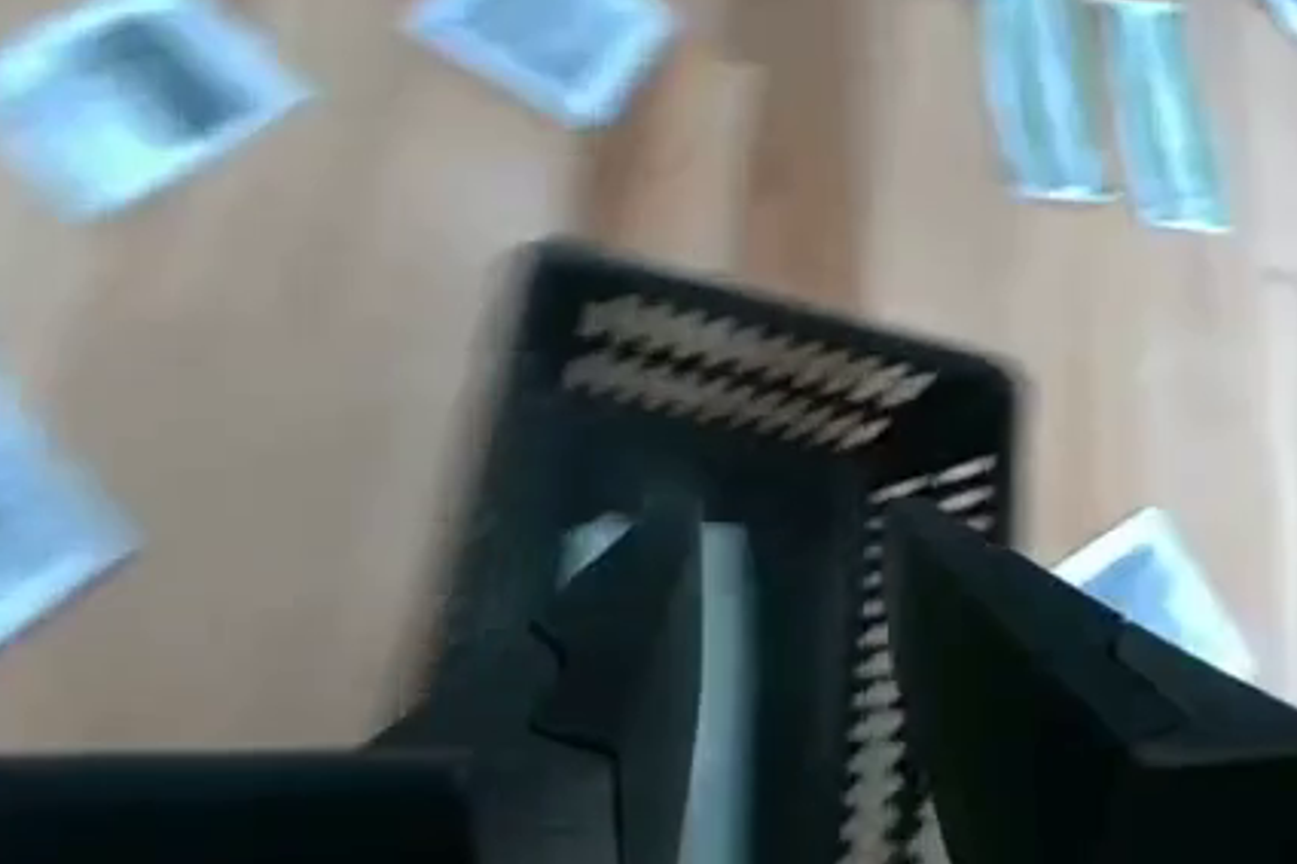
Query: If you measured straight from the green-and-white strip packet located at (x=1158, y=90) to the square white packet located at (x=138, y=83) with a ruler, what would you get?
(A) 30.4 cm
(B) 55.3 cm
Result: (A)
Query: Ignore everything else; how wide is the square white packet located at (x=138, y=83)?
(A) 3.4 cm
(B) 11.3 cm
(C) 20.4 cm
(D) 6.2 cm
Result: (D)
